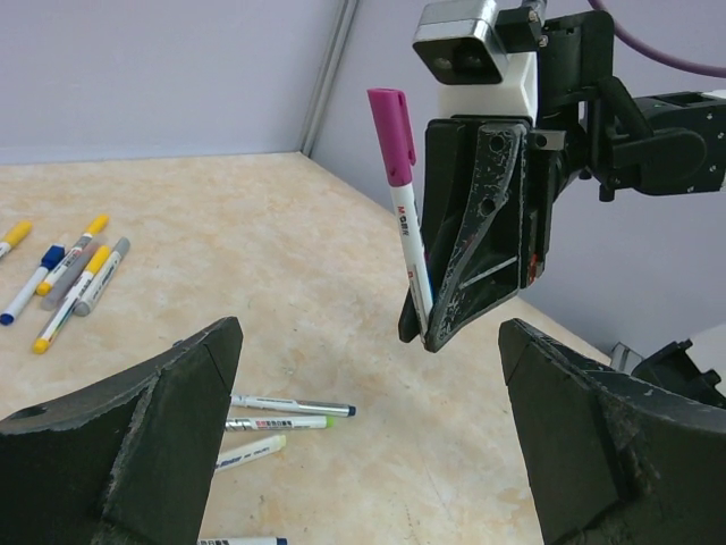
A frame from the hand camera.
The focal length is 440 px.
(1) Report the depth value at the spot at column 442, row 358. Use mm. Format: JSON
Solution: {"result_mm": 534}
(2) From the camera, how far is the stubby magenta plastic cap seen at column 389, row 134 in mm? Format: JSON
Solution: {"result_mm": 181}
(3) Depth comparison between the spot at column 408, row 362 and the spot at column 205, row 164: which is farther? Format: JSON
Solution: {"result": "spot at column 205, row 164"}
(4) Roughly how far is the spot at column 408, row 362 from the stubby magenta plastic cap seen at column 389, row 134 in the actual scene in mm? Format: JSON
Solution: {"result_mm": 361}
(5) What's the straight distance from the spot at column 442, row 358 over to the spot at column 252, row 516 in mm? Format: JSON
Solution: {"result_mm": 292}
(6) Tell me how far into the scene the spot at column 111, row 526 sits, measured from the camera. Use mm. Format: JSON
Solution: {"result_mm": 77}
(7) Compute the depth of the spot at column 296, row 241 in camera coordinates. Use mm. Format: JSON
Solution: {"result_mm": 633}
